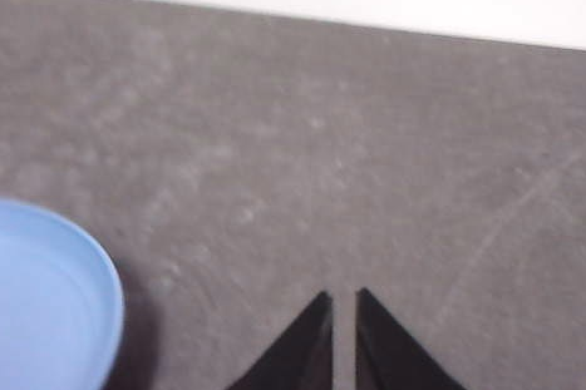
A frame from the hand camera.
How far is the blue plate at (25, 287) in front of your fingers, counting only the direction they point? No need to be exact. Looks like 5 in.
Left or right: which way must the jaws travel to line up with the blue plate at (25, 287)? The answer is left.
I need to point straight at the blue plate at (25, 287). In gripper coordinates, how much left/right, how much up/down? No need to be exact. Go 6 in left and 3 in down.
